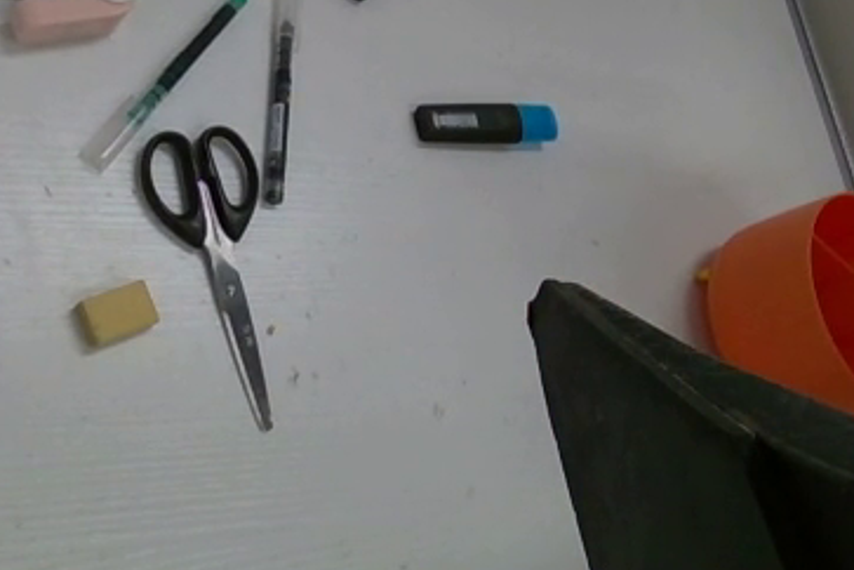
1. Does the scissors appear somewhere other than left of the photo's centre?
no
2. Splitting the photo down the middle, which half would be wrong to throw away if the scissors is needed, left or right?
left
